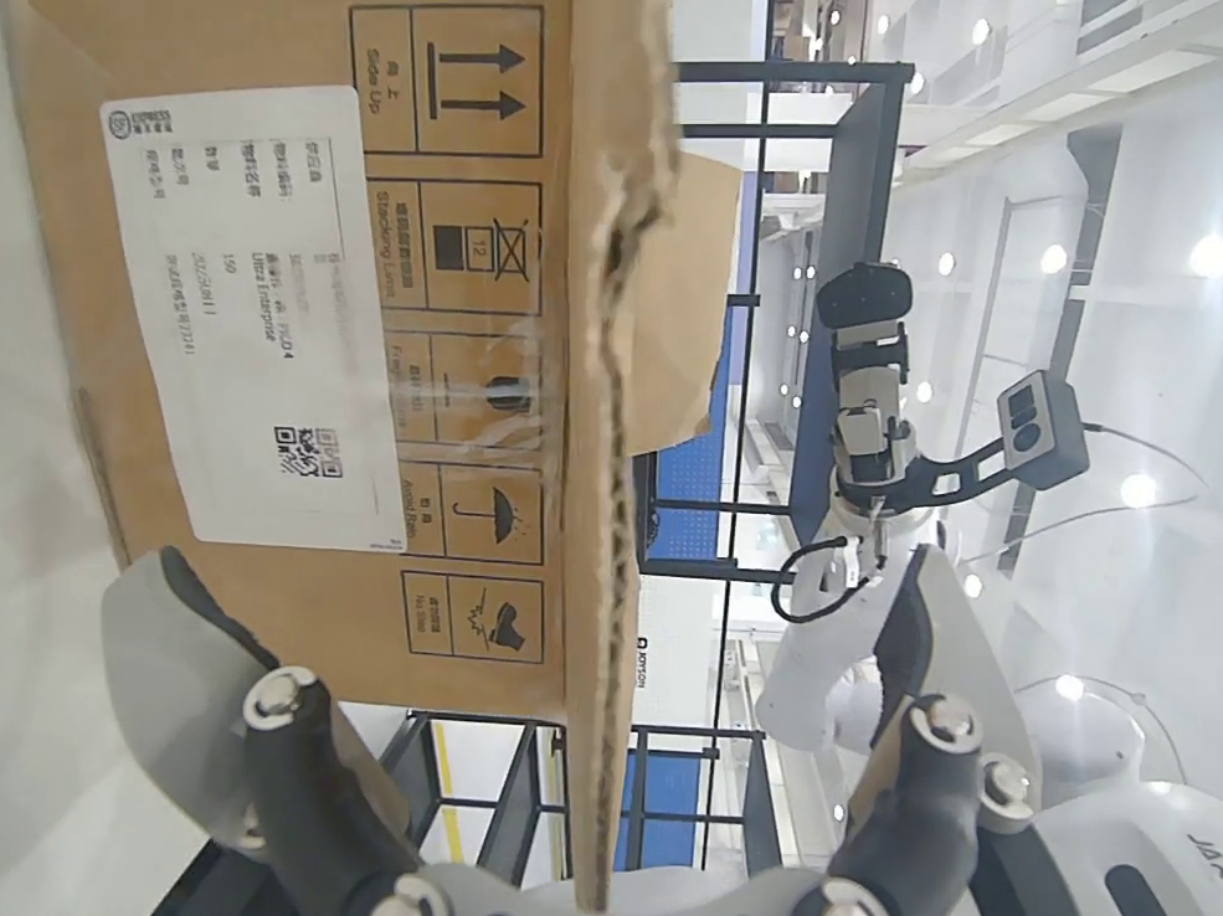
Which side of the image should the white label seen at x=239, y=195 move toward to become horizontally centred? right
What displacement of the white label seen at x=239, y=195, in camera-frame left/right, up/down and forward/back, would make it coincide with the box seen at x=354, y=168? right by 3 centimetres, up by 0 centimetres, back by 0 centimetres
